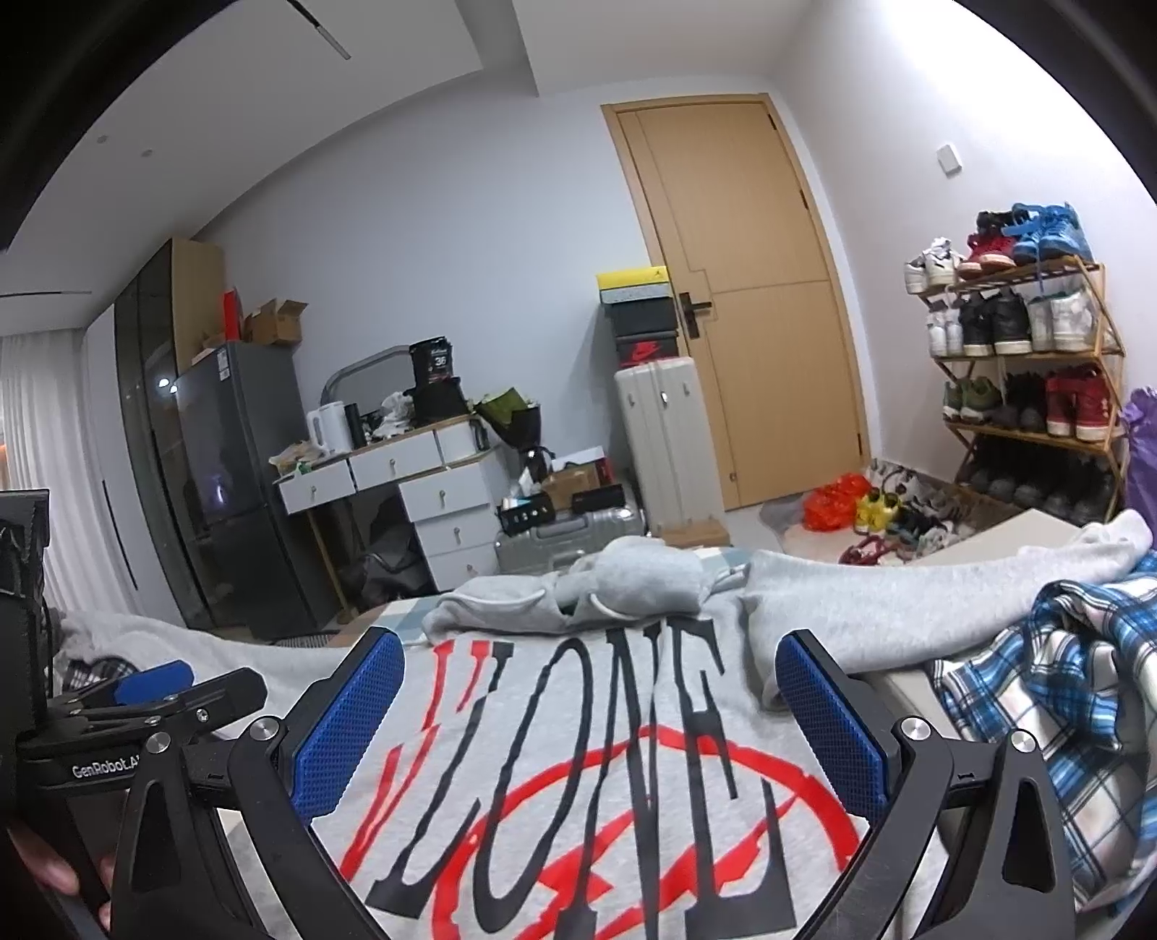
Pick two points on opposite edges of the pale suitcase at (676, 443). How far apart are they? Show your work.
True size: about 28.0 cm
Edge pixels: (632, 454), (710, 436)
Apparent size = sqrt((710 - 632)^2 + (454 - 436)^2) = 80 px
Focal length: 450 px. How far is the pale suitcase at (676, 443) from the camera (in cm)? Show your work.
Depth = focal length * true size / apparent size = 450 * 28.0 / 80 = 157.5 cm
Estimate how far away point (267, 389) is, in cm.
163.7
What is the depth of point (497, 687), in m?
0.407
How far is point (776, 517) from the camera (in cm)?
180.5
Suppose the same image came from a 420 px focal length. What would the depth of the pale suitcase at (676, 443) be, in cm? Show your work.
Depth = focal length * true size / apparent size = 420 * 28.0 / 80 = 147.0 cm
